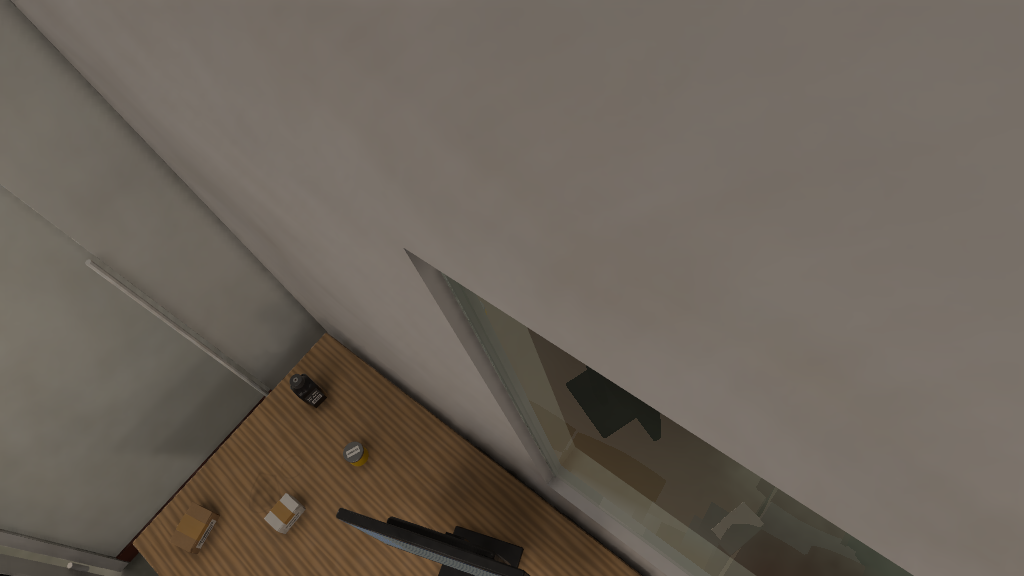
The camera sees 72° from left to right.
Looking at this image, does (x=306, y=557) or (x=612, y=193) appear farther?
(x=306, y=557)

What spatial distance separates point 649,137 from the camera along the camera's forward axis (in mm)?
348

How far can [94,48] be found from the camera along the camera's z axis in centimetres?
117.5

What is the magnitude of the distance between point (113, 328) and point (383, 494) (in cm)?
106.7

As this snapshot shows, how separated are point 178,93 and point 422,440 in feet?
4.347

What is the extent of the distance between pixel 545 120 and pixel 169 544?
7.074ft

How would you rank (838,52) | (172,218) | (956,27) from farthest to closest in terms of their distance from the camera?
(172,218)
(838,52)
(956,27)

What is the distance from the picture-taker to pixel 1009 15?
0.638ft

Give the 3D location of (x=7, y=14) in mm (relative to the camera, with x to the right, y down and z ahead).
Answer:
(-973, -528, 1373)

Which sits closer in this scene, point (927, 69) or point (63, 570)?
point (927, 69)

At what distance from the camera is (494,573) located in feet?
4.739

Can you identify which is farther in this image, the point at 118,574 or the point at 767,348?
the point at 118,574

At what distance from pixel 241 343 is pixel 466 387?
1.184 m

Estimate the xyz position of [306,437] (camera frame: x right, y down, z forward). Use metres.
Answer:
(-0.629, 0.458, 2.179)

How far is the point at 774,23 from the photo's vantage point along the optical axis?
0.811 feet

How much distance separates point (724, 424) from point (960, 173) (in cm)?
38.5

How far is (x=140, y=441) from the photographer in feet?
8.638

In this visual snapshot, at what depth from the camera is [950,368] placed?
0.334m

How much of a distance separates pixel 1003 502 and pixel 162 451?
2898 mm

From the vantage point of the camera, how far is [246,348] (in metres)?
2.323

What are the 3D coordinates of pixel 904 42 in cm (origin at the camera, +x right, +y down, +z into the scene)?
(12.2, -7.6, 22.1)

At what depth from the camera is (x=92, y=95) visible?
156.7 centimetres

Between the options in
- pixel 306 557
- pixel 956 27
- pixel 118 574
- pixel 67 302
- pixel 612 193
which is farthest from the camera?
pixel 118 574
